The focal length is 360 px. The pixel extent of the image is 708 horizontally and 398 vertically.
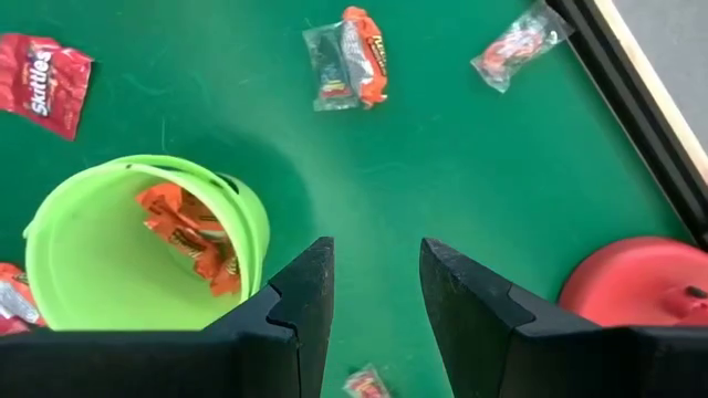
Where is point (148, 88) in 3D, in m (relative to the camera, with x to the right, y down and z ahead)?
(-0.184, -0.098, 0.323)

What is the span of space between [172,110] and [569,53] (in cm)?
34.8

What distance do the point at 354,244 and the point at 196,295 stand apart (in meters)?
0.149

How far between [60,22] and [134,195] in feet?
0.580

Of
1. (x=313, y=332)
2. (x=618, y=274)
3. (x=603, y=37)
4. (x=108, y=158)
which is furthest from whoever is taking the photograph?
(x=108, y=158)

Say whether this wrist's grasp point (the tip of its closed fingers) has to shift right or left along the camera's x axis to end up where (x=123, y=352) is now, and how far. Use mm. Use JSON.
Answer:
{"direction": "left", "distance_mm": 33}

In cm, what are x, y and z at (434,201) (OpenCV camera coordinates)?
(7.4, 0.4, 32.5)

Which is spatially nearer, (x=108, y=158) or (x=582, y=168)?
(x=582, y=168)

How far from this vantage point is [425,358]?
352 millimetres

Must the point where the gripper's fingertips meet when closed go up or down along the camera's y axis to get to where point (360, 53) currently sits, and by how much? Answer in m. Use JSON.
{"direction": "up", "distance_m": 0.134}

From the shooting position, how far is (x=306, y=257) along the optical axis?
91 millimetres

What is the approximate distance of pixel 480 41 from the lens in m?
0.300

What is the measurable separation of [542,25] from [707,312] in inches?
10.00

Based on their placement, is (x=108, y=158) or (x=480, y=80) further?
(x=108, y=158)

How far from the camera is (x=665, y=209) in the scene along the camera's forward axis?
31.4 centimetres

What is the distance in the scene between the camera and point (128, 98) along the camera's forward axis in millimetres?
325

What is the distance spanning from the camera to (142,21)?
1.027 feet

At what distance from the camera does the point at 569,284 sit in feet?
1.074

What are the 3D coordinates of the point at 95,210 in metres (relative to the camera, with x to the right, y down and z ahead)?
(-0.189, 0.010, 0.263)

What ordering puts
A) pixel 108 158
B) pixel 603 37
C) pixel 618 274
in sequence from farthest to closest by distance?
pixel 108 158, pixel 618 274, pixel 603 37

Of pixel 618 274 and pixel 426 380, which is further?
pixel 426 380

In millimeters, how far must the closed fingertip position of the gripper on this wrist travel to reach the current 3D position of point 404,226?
225

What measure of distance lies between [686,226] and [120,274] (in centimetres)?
48.7

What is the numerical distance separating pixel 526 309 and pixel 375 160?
0.863 ft

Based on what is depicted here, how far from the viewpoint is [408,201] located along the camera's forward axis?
327 millimetres

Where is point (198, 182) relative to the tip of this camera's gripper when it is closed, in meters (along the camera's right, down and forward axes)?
(-0.108, -0.028, 0.119)

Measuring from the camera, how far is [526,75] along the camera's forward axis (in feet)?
0.993
